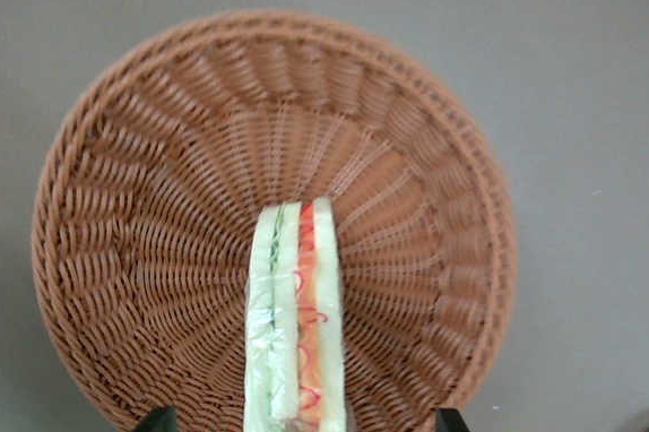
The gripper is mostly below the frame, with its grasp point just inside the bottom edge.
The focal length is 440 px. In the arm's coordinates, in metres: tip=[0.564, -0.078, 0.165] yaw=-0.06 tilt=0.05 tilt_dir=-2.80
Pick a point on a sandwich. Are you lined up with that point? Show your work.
Sandwich: pixel (294, 343)
Where the gripper would land: (323, 354)
Offset right in the picture ≈ -0.015 m
Offset up in the picture ≈ 0.005 m
Picture right, in the arm's axes = (cos(yaw), sin(yaw)) = (cos(-0.06), sin(-0.06)) = (0.998, -0.060)
Picture up, in the arm's axes = (-sin(yaw), cos(yaw)) = (0.060, 0.998)
Move = offset right * picture right + offset up * picture up = -0.015 * (0.998, -0.060) + 0.005 * (0.060, 0.998) = (-0.015, 0.006) m
Goal = tip + move = (0.564, -0.078) + (-0.015, 0.006) = (0.549, -0.072) m
Length of the move = sqrt((-0.015)^2 + 0.006^2) = 0.016 m
Lined up (within 0.02 m)? 0.016 < 0.02, so yes
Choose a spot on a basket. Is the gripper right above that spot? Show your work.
Basket: pixel (102, 199)
Where the gripper would land: (323, 354)
Offset right in the picture ≈ -0.145 m
Offset up in the picture ≈ 0.078 m
Picture right, in the arm's axes = (cos(yaw), sin(yaw)) = (cos(-0.06), sin(-0.06)) = (0.998, -0.060)
Picture up, in the arm's axes = (-sin(yaw), cos(yaw)) = (0.060, 0.998)
Move = offset right * picture right + offset up * picture up = -0.145 * (0.998, -0.060) + 0.078 * (0.060, 0.998) = (-0.140, 0.087) m
Goal = tip + move = (0.564, -0.078) + (-0.140, 0.087) = (0.424, 0.009) m
Length of the move = sqrt((-0.140)^2 + 0.087^2) = 0.165 m
Lined up (within 0.02 m)? 0.165 >= 0.02, so no
